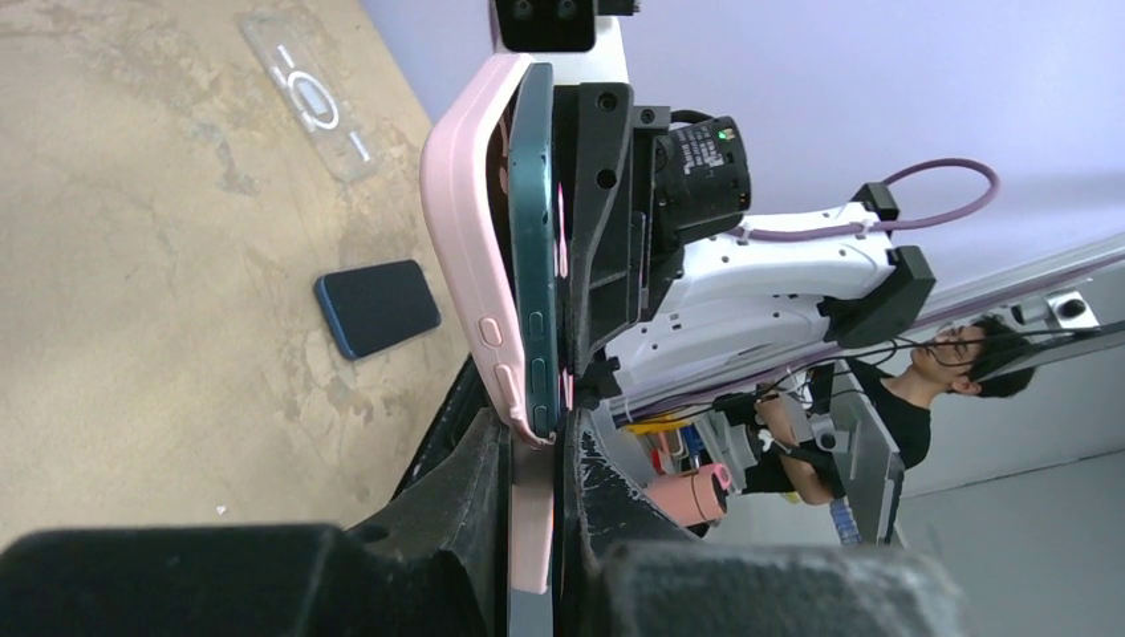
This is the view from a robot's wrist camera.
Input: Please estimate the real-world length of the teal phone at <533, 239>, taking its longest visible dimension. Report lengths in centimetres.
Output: Approximately 8.0 centimetres.
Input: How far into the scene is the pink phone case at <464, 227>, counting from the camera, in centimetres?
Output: 9.7 centimetres.
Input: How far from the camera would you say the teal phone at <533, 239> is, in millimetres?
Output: Its depth is about 100 millimetres.
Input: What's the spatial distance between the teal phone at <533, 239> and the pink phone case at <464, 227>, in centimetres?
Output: Best guess: 1.2 centimetres.
